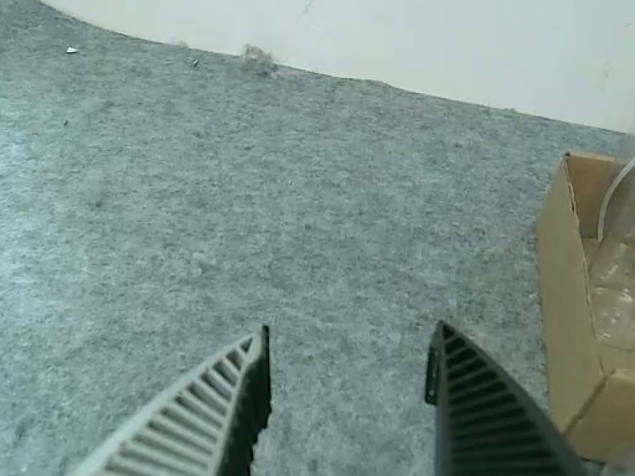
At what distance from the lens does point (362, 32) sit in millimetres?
458

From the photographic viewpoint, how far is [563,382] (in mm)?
227

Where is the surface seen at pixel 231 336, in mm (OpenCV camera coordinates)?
(-40, 46, 261)

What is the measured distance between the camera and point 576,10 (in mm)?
401

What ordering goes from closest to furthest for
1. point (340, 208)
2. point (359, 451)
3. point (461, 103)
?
point (359, 451), point (340, 208), point (461, 103)

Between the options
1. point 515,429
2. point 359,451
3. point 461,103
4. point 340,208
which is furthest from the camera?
point 461,103

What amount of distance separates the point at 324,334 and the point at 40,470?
0.13 meters

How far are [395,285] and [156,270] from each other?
0.12 m

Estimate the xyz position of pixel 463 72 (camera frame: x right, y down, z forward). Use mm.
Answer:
(118, -134, 452)

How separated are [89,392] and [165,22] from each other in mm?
373

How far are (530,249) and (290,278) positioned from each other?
5.53 inches

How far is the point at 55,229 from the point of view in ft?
1.03

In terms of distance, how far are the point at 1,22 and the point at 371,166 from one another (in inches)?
14.43

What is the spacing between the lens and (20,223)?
1.037 ft

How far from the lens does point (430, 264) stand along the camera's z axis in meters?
0.31

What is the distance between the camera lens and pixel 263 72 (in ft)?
1.56

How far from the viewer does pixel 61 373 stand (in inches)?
9.53

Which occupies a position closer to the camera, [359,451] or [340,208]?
[359,451]

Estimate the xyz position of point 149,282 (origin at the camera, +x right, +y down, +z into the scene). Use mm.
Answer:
(-85, 22, 286)

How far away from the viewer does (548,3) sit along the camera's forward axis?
40.4 centimetres

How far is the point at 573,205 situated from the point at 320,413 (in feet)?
0.52

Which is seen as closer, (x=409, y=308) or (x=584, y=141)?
(x=409, y=308)
